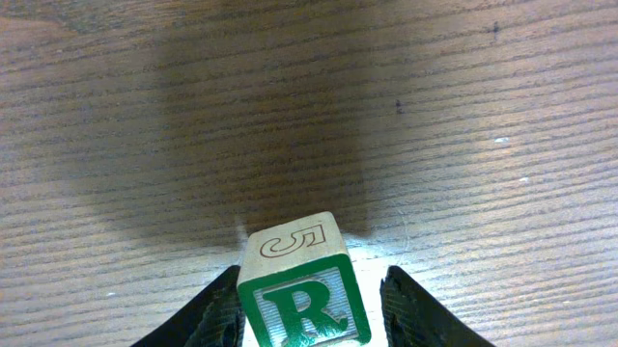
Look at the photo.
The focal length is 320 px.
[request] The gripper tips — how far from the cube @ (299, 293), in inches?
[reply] roughly 0.6 inches
